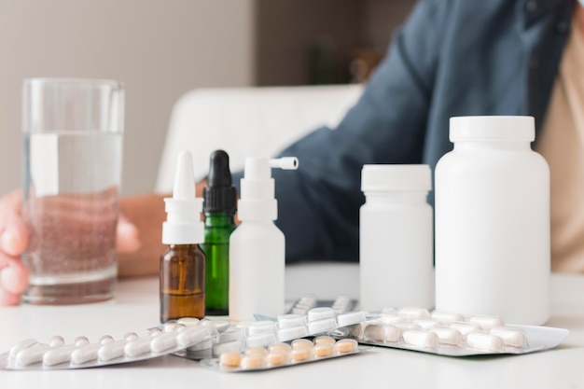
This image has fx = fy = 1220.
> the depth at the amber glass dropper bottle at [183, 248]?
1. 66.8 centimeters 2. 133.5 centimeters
1
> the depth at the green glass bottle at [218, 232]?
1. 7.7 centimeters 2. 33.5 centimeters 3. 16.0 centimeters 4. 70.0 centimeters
4
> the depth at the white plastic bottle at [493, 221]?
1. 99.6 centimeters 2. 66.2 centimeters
2
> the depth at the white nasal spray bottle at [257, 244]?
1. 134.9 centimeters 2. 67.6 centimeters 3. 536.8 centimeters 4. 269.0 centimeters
2
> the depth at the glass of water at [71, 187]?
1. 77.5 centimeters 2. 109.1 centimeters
1
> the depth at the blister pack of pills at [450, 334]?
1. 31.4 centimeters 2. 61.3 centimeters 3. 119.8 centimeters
2
